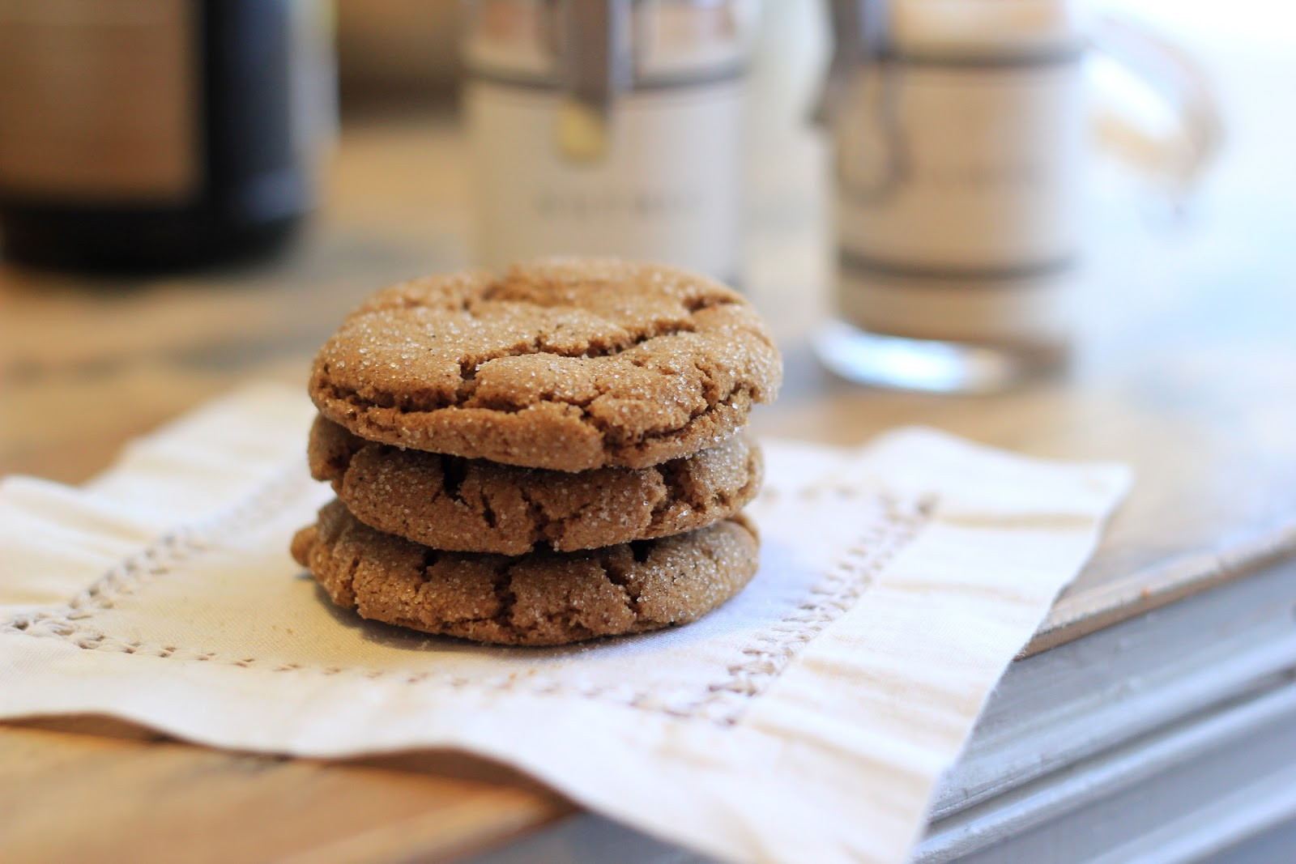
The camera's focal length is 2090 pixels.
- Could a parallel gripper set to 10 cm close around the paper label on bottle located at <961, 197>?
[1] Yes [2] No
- 1
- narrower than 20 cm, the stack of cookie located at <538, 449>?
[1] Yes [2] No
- 1
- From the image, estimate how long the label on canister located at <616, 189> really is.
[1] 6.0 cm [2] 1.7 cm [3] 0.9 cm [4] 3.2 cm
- 1
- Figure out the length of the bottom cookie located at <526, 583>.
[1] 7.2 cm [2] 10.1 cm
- 1
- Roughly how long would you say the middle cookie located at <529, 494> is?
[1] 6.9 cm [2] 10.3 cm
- 1
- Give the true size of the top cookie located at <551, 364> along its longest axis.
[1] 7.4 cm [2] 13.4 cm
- 1
